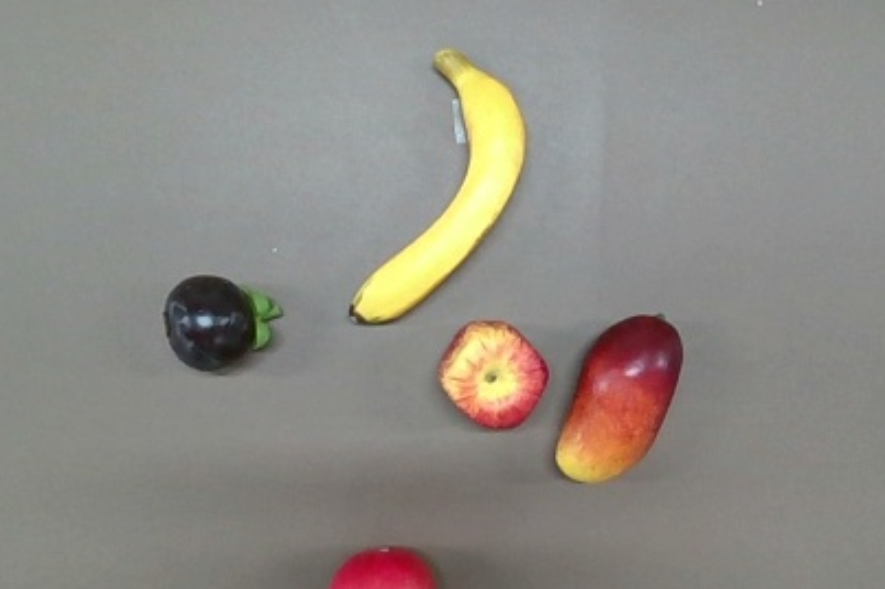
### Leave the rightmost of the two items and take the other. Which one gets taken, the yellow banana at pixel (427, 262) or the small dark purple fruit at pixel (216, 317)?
the small dark purple fruit

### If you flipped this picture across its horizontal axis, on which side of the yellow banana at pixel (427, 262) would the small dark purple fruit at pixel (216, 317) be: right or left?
left

